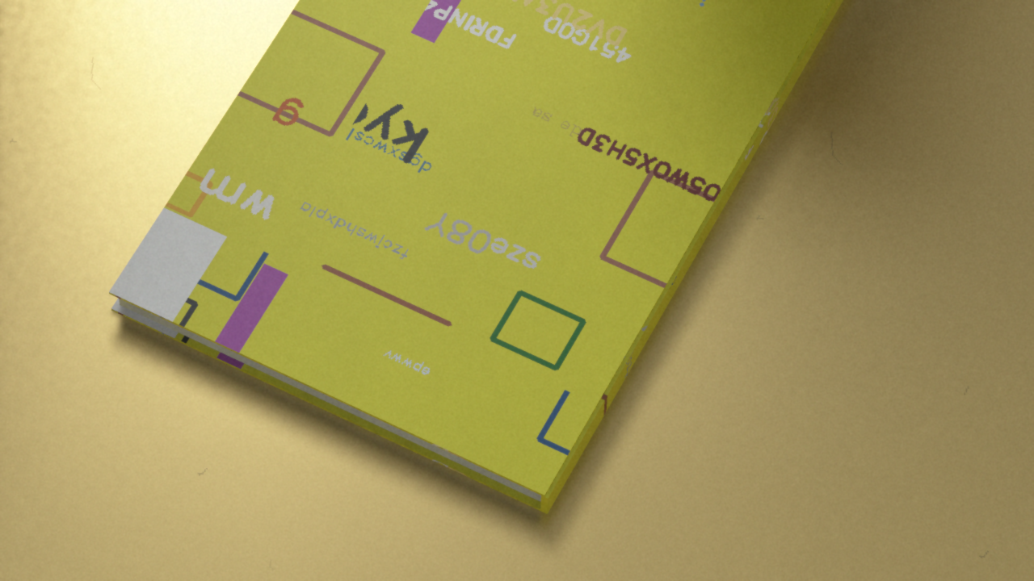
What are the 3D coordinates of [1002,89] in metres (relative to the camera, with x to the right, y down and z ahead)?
(0.135, -0.056, 1.191)

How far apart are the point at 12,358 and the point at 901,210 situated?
245mm

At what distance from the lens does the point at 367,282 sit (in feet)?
3.760

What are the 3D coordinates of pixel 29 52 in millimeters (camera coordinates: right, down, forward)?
(-136, -66, 1193)

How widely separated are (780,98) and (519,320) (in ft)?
0.336

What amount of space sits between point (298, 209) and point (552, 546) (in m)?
0.118

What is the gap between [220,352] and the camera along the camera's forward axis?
3.757 feet

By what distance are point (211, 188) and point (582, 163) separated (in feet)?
0.332

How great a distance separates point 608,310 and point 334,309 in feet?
0.241

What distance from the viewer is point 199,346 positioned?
1.146m

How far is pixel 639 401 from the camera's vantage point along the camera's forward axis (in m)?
1.141

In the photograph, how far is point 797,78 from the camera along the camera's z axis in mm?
1191

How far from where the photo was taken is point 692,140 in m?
1.169

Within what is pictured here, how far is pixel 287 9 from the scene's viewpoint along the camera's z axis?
1201 mm

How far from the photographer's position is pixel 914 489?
3.703 ft

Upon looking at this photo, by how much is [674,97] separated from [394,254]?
9.1 centimetres

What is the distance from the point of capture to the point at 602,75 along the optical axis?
1.179 metres

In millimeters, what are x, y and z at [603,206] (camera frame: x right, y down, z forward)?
(24, -23, 1158)
